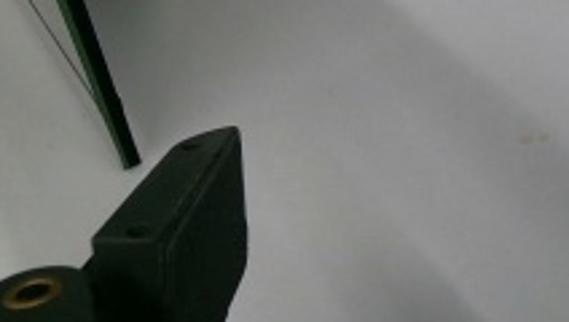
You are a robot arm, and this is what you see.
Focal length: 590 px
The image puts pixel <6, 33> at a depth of 23 centimetres.
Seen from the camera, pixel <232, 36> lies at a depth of 20 centimetres.
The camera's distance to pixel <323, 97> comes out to 18 centimetres.
